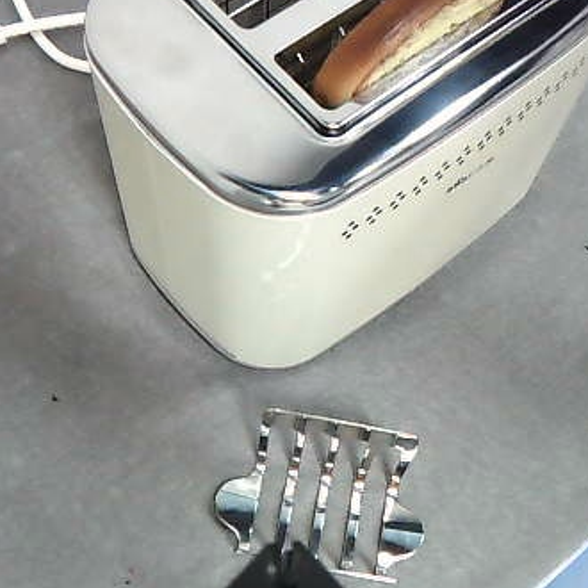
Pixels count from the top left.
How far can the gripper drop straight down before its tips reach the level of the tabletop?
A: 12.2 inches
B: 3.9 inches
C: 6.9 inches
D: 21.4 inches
A
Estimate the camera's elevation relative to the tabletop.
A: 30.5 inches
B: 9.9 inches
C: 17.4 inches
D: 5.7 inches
C
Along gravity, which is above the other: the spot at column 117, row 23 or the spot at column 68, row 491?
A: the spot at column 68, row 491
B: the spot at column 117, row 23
B
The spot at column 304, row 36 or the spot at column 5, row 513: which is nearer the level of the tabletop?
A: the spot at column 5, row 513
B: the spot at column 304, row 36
A
